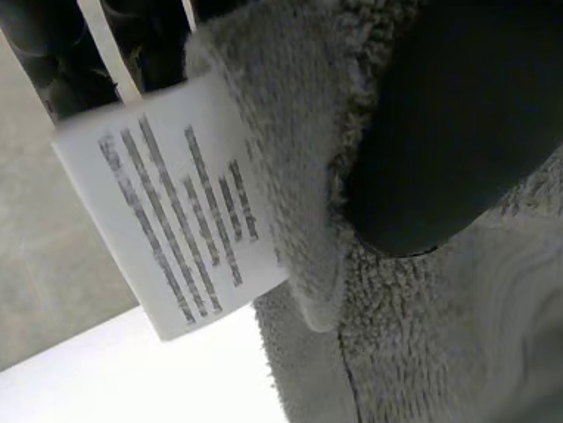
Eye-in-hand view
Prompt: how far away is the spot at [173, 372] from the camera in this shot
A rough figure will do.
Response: 52 cm

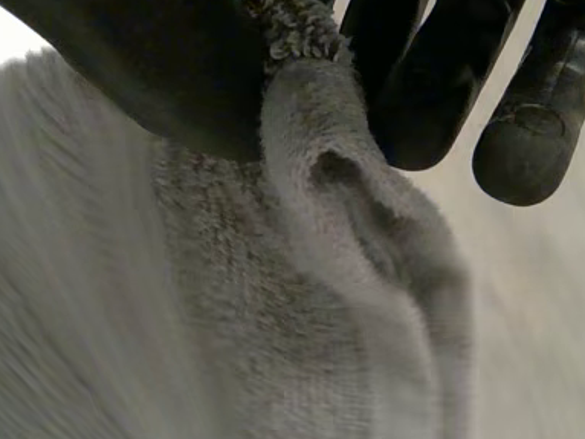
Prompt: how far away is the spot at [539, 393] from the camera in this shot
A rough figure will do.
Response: 54 cm

